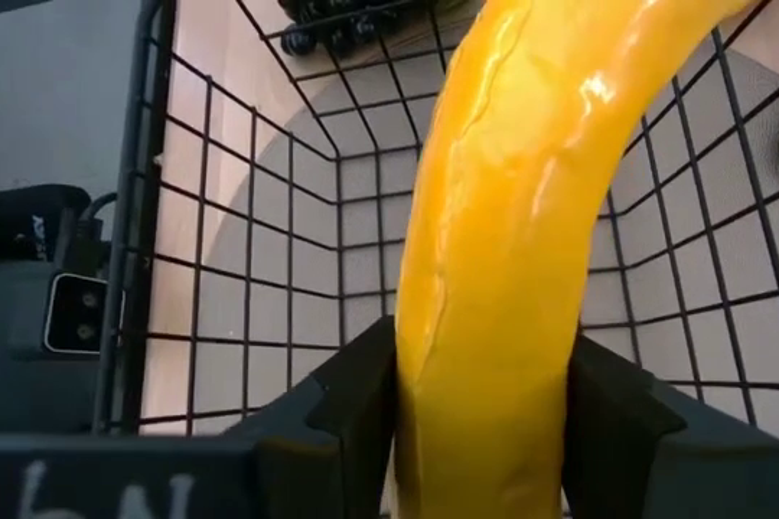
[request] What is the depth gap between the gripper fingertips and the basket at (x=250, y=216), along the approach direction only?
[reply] ~11 cm
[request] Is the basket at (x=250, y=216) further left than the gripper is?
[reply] yes
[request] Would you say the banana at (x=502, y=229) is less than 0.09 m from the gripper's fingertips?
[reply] yes
